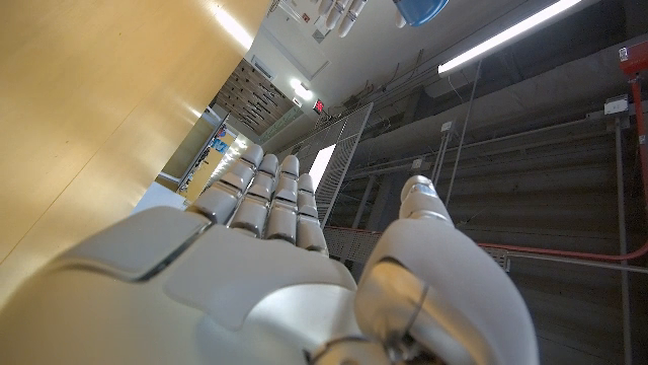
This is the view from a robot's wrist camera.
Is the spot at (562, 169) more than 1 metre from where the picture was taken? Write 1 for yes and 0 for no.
1
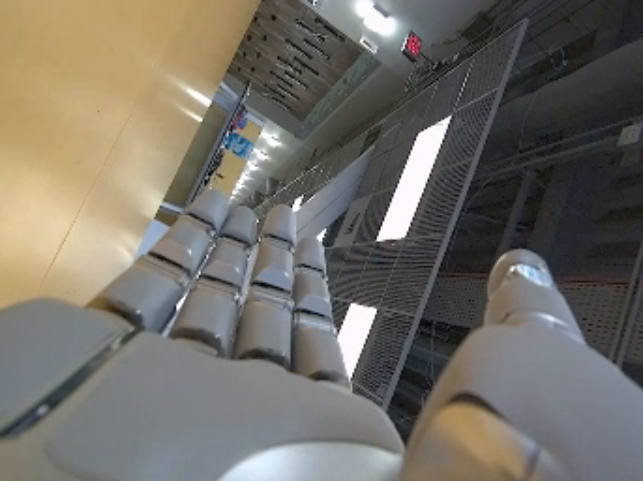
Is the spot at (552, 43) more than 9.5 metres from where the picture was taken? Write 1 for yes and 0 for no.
0
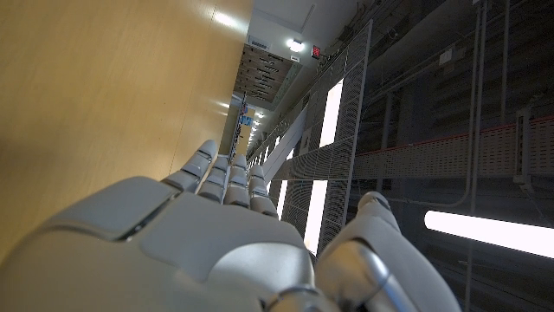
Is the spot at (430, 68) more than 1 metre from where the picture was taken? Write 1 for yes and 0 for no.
1
